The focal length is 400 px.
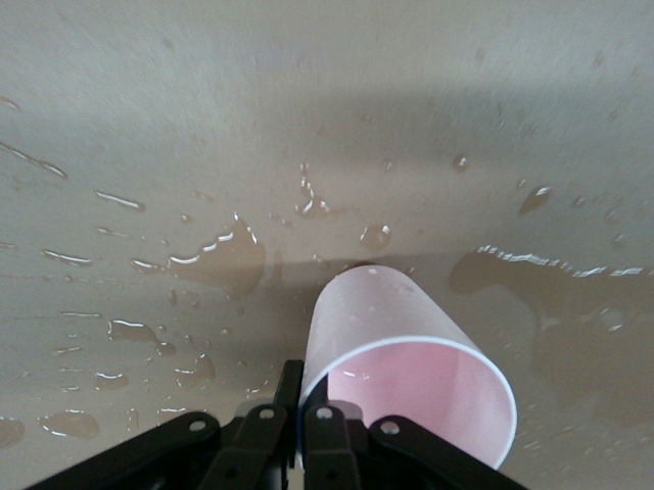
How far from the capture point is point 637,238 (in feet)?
0.69

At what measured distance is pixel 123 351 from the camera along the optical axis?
0.732 feet

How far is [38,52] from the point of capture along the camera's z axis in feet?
0.56

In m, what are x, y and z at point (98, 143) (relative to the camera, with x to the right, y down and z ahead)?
(-0.109, -0.050, 0.184)

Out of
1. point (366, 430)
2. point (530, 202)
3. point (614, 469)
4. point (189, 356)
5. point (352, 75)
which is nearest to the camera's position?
point (366, 430)

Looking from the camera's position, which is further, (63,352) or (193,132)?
(63,352)

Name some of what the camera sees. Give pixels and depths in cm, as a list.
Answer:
- cup (408, 371): 20.5 cm

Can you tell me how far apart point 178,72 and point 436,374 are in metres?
0.18

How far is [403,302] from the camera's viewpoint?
0.15 m

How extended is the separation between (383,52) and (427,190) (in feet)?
0.22

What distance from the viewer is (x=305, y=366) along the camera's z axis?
15.4 centimetres

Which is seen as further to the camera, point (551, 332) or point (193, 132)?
point (551, 332)

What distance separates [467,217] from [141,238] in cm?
16.7

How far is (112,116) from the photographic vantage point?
0.18m

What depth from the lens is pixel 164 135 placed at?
18.4 cm

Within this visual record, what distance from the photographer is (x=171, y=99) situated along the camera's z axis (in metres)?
0.18

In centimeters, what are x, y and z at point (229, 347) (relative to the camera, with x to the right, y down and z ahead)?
(-5.7, 5.6, 22.5)

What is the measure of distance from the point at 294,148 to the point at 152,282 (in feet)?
0.34
